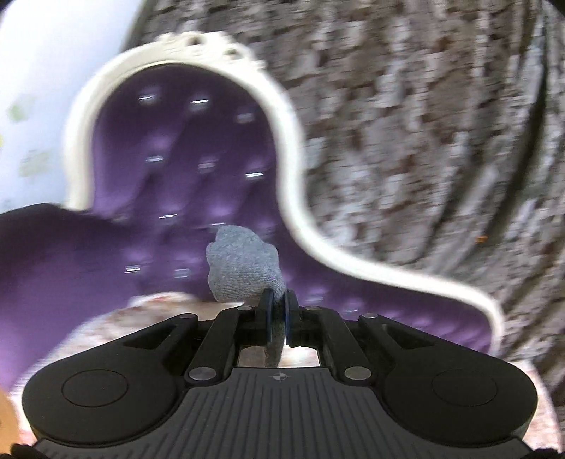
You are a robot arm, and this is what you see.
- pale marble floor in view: N
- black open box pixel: not in the image
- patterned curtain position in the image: column 424, row 124
